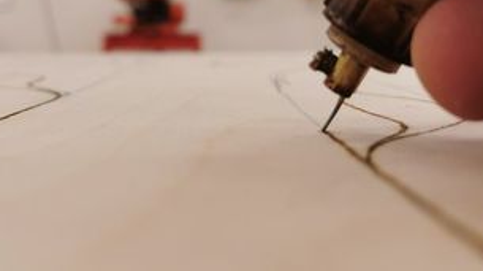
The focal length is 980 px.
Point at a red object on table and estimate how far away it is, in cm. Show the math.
Position in the image: (151, 24)
Edges: (114, 19), (198, 35)
Size in pixels = √((198 - 114)² + (35 - 19)²) = 86 px
Real size ≈ 40.5 cm
Distance from the camera = focal length × real size / size in pixels = 980 × 40.5 / 86 = 461.5 cm
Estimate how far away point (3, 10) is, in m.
5.34
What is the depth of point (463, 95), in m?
1.06
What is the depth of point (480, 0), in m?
1.05
